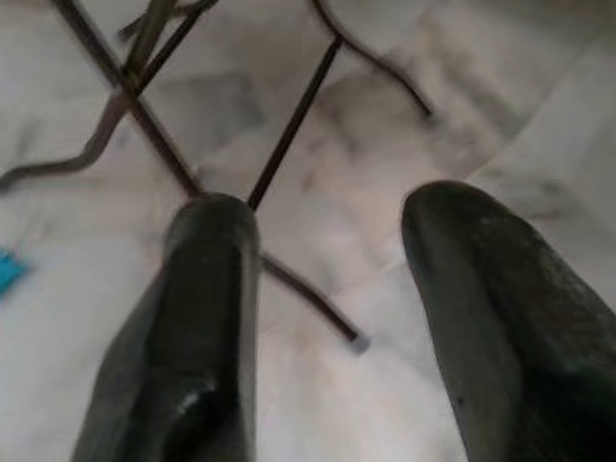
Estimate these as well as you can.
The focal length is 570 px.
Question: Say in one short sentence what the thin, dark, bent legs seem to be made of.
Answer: They seem to be made of metal.

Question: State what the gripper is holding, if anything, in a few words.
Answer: Nothing is clearly held

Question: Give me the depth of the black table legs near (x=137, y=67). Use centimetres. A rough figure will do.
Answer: 62

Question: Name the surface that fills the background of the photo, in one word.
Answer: Floor

